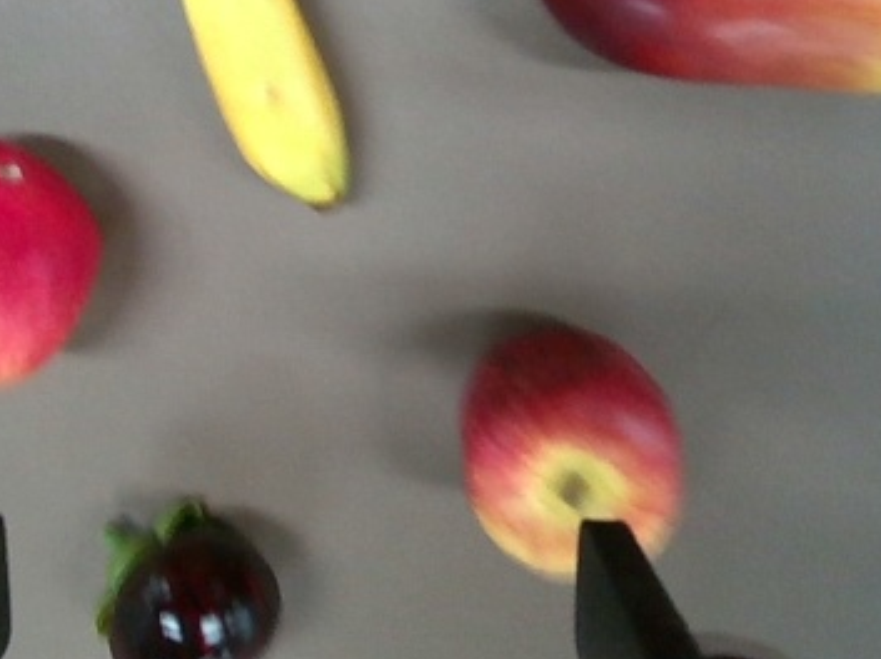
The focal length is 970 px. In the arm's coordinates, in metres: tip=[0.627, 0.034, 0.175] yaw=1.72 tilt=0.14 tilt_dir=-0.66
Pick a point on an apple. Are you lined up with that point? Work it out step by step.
Apple: pixel (572, 448)
Spot straight below the gripper: (376, 286)
Error right in the image ≈ 0.061 m
Error up in the image ≈ -0.031 m
Image right, in the arm's axes = (cos(yaw), sin(yaw)) = (cos(1.72), sin(1.72)) = (-0.149, 0.989)
Image up, in the arm's axes = (-sin(yaw), cos(yaw)) = (-0.989, -0.149)
Move = error right × image right + error up × image up = 0.061 × (-0.149, 0.989) + (-0.031) × (-0.989, -0.149) = (0.022, 0.065) m
New position = tip + move = (0.627, 0.034) + (0.022, 0.065) = (0.649, 0.099) m
Distance to move = √(0.022² + 0.065²) = 0.069 m
Lined up (within 0.02 m)? 0.069 ≥ 0.02, so no
